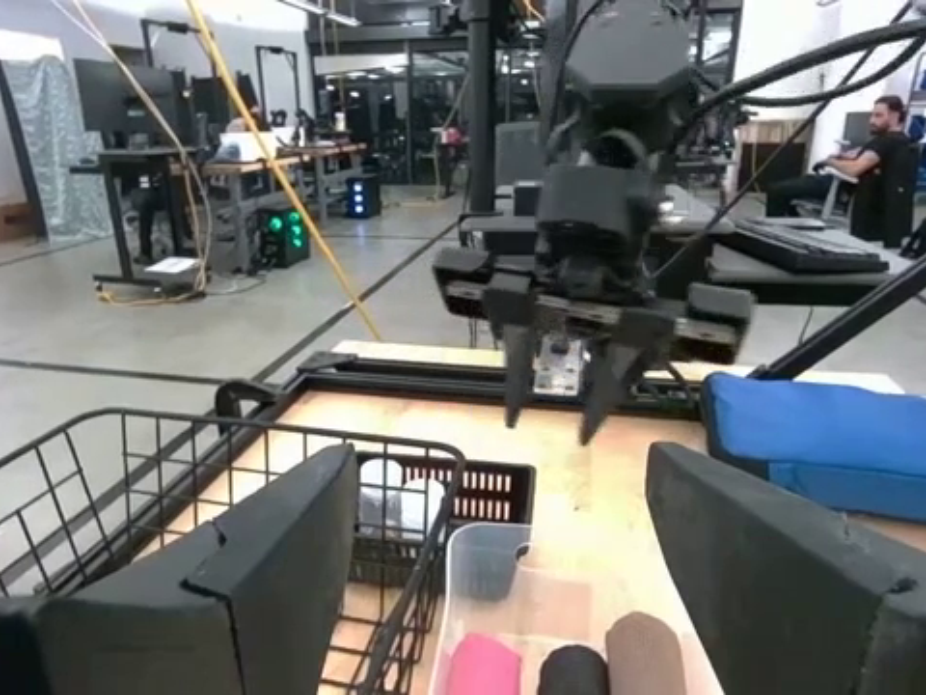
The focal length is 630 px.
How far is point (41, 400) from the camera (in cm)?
268.3
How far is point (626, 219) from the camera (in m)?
0.32
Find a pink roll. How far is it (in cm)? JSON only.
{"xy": [487, 665], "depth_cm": 32.6}
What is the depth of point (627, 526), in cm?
51.9
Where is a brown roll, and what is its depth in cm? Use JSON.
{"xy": [641, 639], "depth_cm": 33.1}
